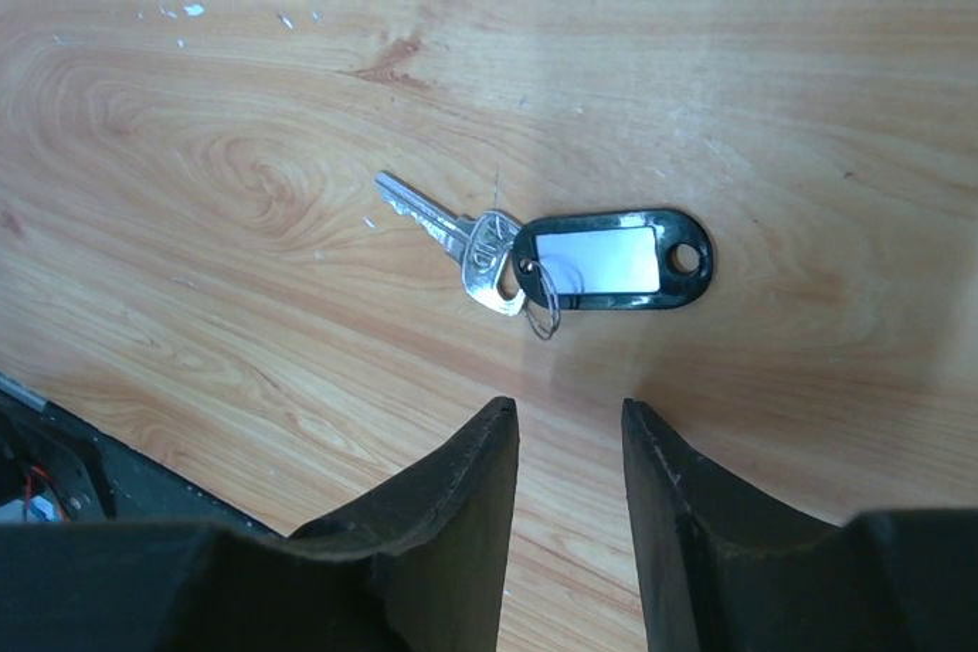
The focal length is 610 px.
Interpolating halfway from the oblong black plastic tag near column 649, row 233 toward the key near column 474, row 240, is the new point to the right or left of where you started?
left
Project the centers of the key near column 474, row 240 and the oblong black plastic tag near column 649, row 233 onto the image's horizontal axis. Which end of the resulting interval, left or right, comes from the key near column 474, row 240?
left
